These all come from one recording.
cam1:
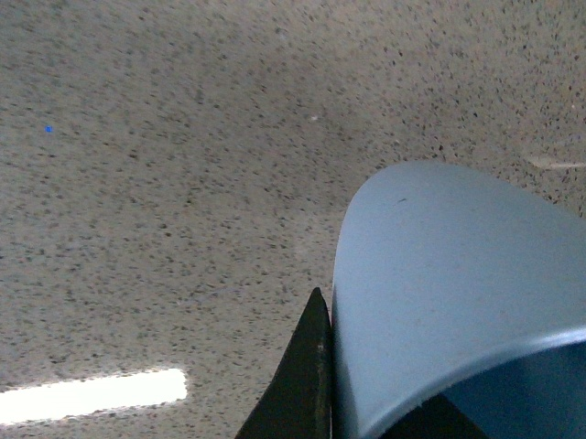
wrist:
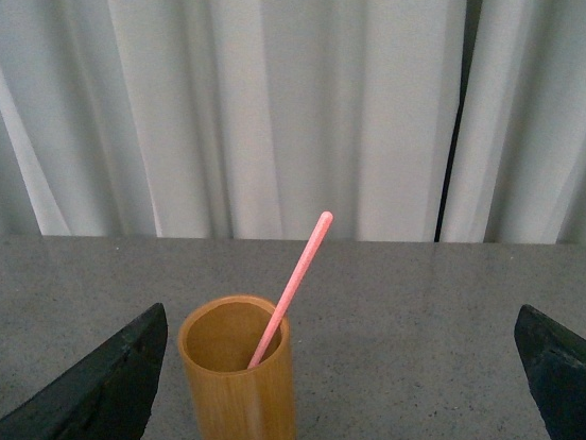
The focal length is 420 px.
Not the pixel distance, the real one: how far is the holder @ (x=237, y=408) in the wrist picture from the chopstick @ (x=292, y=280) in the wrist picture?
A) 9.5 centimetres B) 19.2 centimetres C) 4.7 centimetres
A
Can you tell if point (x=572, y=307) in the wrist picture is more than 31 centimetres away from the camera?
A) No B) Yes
B
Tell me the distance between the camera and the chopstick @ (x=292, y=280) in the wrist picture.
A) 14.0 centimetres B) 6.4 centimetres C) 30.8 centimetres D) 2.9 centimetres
C
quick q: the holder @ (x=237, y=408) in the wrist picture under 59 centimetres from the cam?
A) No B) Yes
B
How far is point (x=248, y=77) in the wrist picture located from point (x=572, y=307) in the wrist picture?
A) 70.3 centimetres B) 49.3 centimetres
B
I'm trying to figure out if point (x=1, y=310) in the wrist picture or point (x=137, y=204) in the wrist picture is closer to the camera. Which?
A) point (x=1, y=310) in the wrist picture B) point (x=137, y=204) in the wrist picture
A
